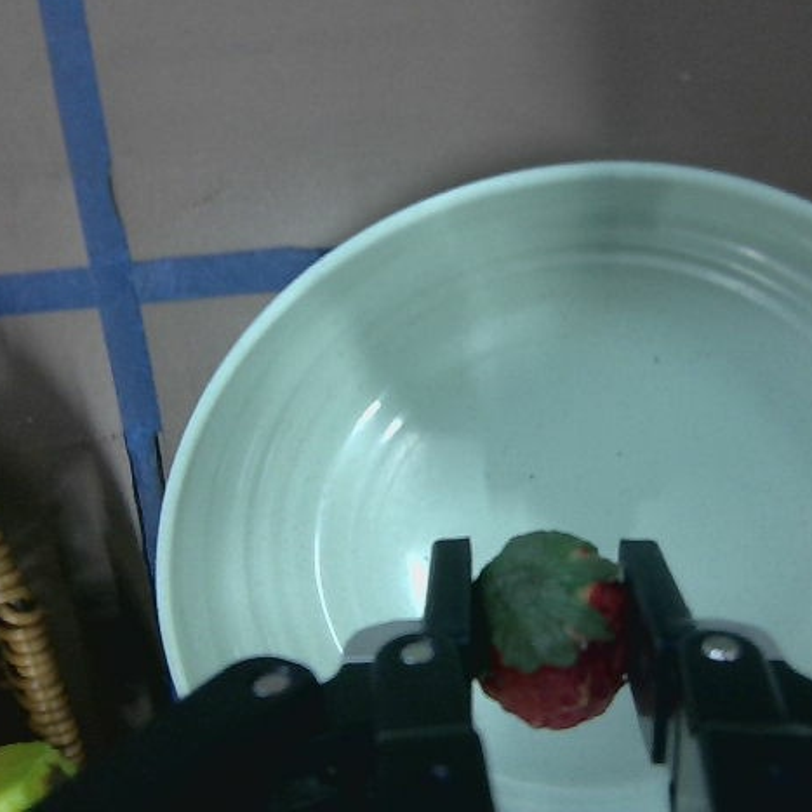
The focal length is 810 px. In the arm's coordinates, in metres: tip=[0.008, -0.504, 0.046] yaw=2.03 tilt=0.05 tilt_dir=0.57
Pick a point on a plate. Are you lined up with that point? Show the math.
Plate: pixel (605, 352)
Spot straight below the gripper: (549, 588)
Offset right in the picture ≈ 0.015 m
Offset up in the picture ≈ 0.039 m
Picture right, in the arm's axes = (cos(yaw), sin(yaw)) = (cos(2.03), sin(2.03)) = (-0.443, 0.896)
Picture up, in the arm's axes = (-sin(yaw), cos(yaw)) = (-0.896, -0.443)
Move = offset right · picture right + offset up · picture up = 0.015 · (-0.443, 0.896) + 0.039 · (-0.896, -0.443) = (-0.042, -0.004) m
Goal = tip + move = (0.008, -0.504) + (-0.042, -0.004) = (-0.034, -0.508) m
Length of the move = √((-0.042)² + (-0.004)²) = 0.042 m
Lined up (within 0.02 m)? 0.042 ≥ 0.02, so no
